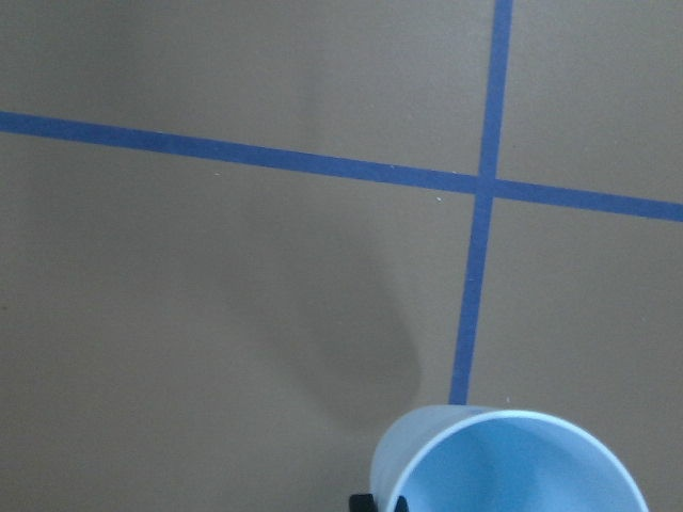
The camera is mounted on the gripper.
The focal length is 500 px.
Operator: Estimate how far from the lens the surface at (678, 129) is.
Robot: 26.0 cm
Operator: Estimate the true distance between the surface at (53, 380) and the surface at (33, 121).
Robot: 12.2 cm
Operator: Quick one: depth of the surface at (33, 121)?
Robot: 23.1 cm
